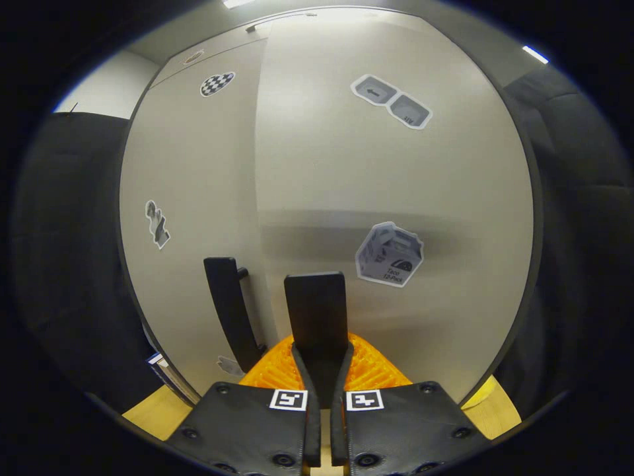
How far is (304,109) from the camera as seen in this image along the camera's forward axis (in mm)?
119

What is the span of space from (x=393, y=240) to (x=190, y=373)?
0.49m

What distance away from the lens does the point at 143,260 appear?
25.5 centimetres

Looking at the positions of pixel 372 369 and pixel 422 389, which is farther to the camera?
pixel 372 369

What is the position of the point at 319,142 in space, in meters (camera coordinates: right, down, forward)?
(0.001, -0.068, 0.121)

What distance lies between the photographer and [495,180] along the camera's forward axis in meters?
0.10

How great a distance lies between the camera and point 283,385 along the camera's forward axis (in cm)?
7.0

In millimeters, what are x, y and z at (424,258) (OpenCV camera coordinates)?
(68, 15, 122)

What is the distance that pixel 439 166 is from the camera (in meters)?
0.11

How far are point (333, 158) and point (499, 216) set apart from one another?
0.408ft

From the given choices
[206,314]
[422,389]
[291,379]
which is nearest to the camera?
[422,389]

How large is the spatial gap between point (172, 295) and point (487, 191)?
38.9 cm

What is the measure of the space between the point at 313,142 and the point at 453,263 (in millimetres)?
127

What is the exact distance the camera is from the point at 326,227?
12.8 cm

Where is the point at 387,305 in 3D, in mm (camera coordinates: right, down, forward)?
(47, 51, 130)

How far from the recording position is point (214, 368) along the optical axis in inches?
10.99

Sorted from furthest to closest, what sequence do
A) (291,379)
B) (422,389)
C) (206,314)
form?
(206,314) > (291,379) > (422,389)

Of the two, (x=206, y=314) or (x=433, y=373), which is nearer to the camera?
(x=433, y=373)

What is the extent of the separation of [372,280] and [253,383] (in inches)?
3.81

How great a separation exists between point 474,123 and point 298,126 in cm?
12.8

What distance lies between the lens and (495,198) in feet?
0.35

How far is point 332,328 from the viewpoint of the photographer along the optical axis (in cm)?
10.2
